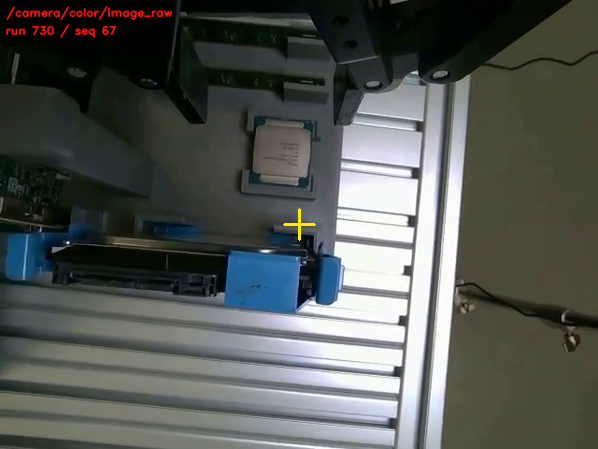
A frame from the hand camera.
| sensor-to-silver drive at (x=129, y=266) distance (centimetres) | 13.2 |
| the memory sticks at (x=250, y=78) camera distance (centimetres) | 28.3 |
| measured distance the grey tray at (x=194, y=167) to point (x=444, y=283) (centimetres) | 21.5 |
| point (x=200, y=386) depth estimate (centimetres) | 27.9 |
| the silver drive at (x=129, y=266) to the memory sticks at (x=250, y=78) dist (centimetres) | 19.7 |
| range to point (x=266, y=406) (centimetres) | 27.9 |
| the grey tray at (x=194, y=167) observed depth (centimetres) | 28.1 |
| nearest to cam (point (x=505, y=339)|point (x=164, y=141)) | point (x=164, y=141) |
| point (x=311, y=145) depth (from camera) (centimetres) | 28.3 |
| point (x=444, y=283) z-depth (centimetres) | 28.8 |
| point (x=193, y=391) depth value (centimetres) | 27.8 |
